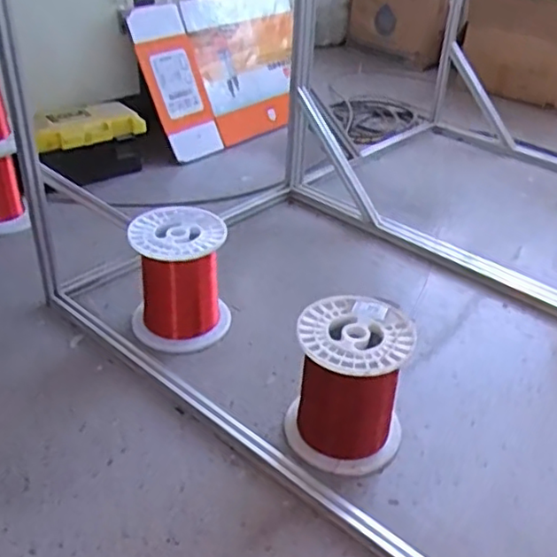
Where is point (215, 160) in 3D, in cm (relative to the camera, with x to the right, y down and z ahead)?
(-20.4, -38.2, 212.6)

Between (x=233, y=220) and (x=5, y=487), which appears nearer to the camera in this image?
(x=5, y=487)

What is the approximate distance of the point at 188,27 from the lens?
209.5 cm

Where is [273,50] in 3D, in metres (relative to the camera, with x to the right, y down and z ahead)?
(-0.019, -0.831, 2.395)

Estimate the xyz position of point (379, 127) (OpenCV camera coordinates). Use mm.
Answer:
(370, -552, 2397)

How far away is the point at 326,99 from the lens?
100.78 inches

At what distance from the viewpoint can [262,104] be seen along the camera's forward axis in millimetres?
2336

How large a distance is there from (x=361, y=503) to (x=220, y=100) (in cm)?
154.3

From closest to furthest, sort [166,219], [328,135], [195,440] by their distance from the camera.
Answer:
[195,440] → [166,219] → [328,135]

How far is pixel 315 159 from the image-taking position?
1.905 m

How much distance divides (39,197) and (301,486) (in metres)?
0.800

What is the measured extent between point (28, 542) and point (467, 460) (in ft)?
2.412

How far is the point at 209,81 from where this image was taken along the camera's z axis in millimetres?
2186

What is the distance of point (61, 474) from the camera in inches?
43.30

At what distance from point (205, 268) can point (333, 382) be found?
0.386 metres

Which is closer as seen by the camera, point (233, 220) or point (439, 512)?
point (439, 512)

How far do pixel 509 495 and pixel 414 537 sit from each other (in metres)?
0.195

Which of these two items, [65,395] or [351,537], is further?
[65,395]

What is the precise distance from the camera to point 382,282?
1592mm

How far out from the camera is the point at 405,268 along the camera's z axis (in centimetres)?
164.8

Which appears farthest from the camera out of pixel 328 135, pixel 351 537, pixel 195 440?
pixel 328 135

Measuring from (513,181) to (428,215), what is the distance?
16.09 inches

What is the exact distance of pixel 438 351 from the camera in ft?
4.611
